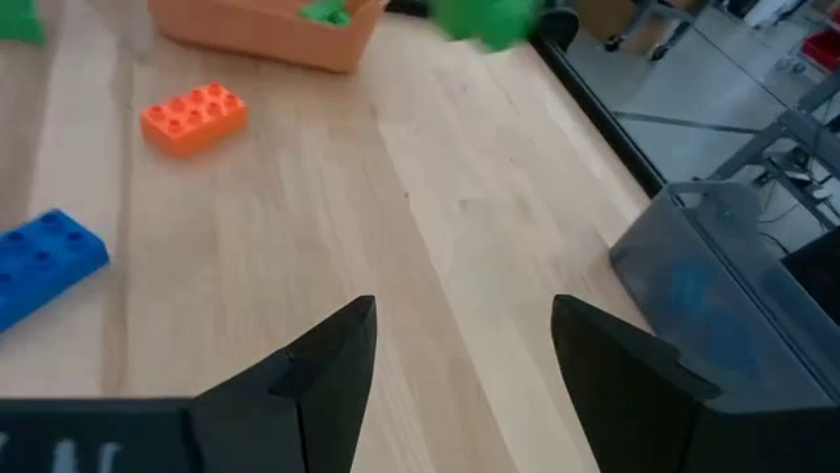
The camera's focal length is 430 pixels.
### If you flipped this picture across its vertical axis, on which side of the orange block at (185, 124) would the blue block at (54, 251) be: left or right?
right

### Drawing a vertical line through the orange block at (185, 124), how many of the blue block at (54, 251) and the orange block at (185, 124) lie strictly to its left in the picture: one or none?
one

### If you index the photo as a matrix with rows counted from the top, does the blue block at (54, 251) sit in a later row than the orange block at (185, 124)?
yes

